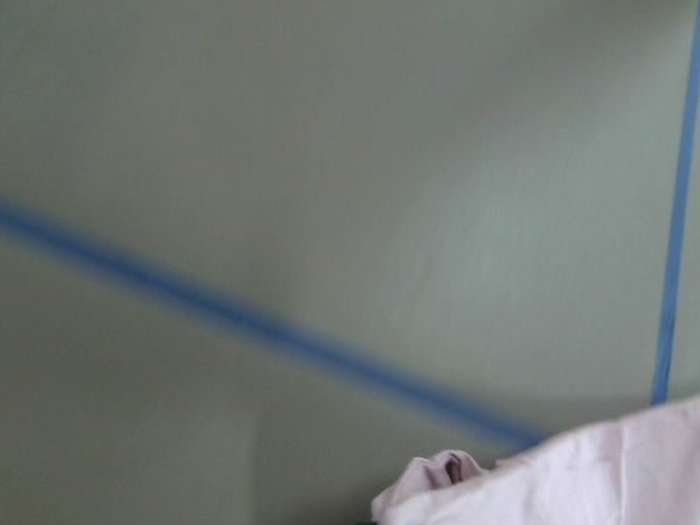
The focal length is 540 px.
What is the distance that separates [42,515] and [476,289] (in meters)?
0.210

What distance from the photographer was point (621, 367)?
285 mm

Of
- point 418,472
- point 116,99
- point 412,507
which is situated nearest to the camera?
point 412,507

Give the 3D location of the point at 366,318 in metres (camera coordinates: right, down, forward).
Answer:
(0.008, 0.026, 0.252)

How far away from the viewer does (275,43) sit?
0.919 ft

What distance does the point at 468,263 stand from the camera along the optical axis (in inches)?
10.87

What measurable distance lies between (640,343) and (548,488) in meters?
0.100

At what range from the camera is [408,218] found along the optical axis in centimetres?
27.3

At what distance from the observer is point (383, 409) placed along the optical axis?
24.2cm

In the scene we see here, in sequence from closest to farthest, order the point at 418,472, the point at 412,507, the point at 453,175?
1. the point at 412,507
2. the point at 418,472
3. the point at 453,175

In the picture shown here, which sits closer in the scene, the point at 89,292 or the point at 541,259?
the point at 89,292

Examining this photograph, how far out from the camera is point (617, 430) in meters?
0.271

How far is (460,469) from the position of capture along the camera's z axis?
9.24 inches

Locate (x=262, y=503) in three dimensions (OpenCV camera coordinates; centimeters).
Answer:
(-3.6, 9.8, 21.8)

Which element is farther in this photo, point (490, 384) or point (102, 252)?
point (490, 384)

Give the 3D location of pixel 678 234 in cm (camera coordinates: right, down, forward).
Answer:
(19.6, -1.7, 32.2)

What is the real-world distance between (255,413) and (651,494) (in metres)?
0.202

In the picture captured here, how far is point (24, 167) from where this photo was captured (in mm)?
229

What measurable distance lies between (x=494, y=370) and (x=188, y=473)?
147mm

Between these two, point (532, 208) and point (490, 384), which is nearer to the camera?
point (490, 384)

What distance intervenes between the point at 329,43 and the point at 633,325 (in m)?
0.224

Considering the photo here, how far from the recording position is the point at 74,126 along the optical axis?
0.240 metres

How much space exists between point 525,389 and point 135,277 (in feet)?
0.624
